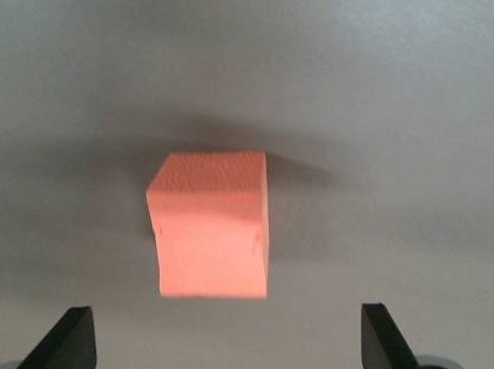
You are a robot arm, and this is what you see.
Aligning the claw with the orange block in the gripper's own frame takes 1 centimeter to the left and 3 centimeters up.
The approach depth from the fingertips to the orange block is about 7 centimeters.
